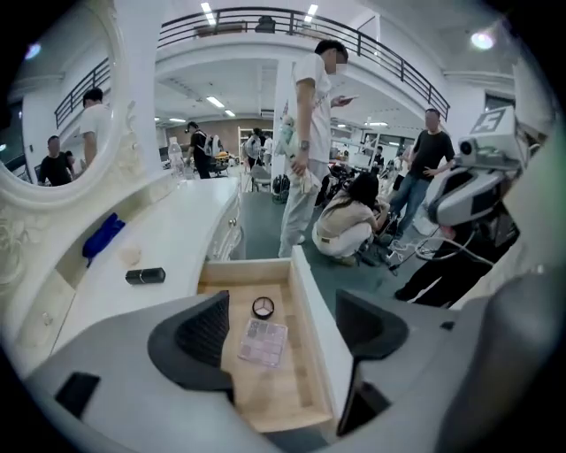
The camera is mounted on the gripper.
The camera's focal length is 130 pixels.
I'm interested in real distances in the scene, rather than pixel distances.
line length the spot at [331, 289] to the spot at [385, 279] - 62.2 centimetres
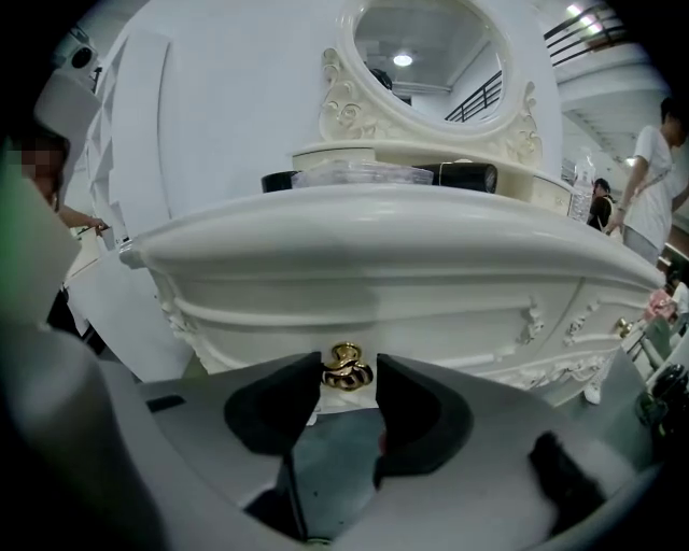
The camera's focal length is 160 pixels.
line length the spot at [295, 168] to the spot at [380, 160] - 17.9 centimetres
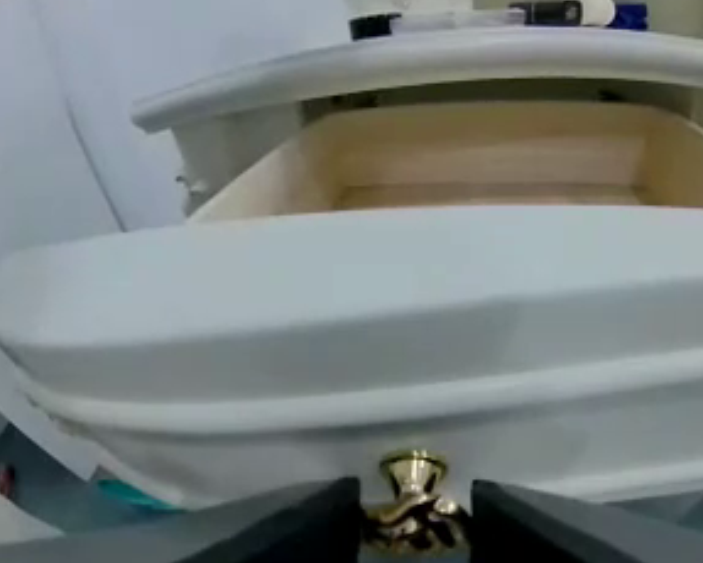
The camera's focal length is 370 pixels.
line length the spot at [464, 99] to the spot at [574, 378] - 30.0 centimetres
